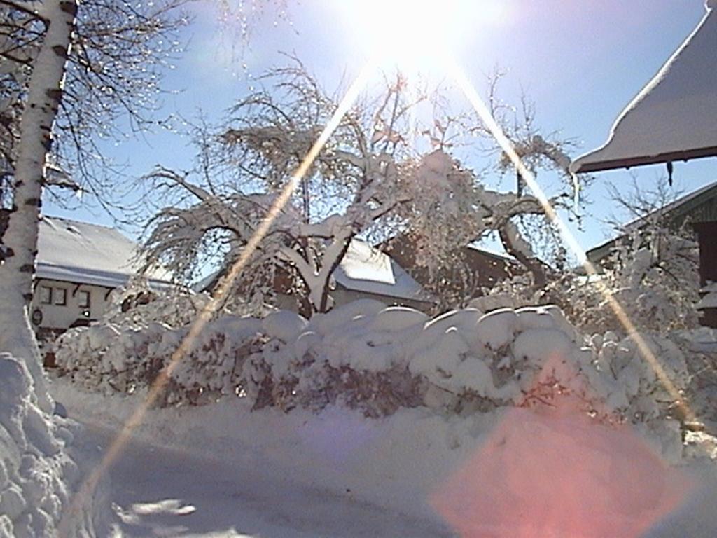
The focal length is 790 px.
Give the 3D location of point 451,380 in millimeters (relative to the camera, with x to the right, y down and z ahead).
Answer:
(997, 1193, 8469)

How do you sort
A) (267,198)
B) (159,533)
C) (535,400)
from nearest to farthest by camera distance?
(159,533) → (535,400) → (267,198)

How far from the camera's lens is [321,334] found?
10125 mm

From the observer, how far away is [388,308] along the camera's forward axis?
10.2 meters

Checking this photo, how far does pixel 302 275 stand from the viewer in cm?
1497

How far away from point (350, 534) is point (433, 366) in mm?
2670

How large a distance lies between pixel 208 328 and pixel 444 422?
4.27m

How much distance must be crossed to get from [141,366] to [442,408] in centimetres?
592

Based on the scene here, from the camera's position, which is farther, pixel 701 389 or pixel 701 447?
pixel 701 389

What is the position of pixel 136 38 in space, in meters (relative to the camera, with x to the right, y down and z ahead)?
(-2.77, -2.88, 9.82)

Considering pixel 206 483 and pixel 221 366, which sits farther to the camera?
pixel 221 366

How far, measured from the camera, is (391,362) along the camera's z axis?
356 inches

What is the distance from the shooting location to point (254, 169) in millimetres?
14719

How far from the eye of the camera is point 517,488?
7.55 meters

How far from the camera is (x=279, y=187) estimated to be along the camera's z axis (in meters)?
14.6

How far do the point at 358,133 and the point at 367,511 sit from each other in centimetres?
910

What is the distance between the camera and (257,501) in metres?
7.30

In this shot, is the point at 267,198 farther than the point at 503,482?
Yes

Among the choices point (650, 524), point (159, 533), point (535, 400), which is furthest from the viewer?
point (535, 400)

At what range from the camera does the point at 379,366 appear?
902 cm

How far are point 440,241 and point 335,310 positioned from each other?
3.72 m

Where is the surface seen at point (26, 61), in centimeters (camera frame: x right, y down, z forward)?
(-373, -233, 884)

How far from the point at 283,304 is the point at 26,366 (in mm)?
16880
